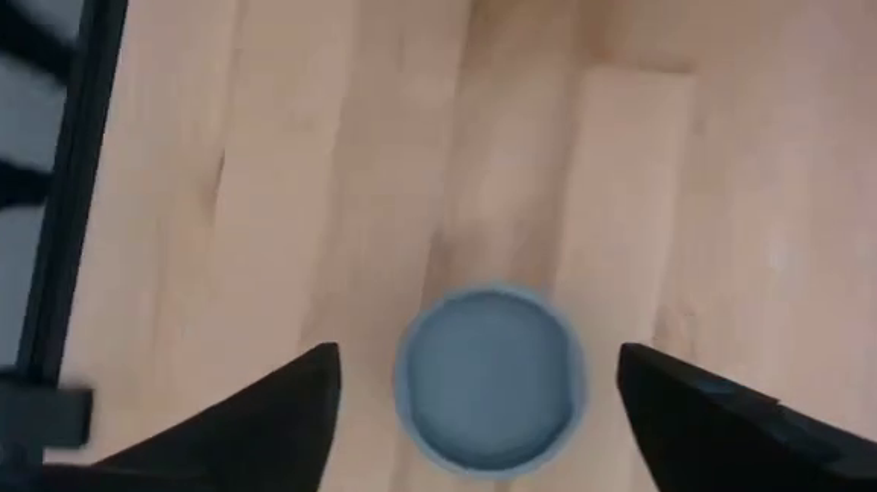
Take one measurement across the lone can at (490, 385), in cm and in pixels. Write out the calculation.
Real size ≈ 5.9 cm
Edge pixels: (490, 287), (490, 476)
Size in pixels = 476 - 287 = 189 px
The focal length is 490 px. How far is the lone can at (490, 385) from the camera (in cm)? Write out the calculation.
Distance from the camera = focal length * real size / size in pixels = 490 * 5.9 / 189 = 15.3 cm
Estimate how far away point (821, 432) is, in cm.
6.6
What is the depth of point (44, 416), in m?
0.19
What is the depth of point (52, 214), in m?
0.20
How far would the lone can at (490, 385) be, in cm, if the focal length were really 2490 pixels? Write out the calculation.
Distance from the camera = focal length * real size / size in pixels = 2490 * 5.9 / 189 = 77.7 cm
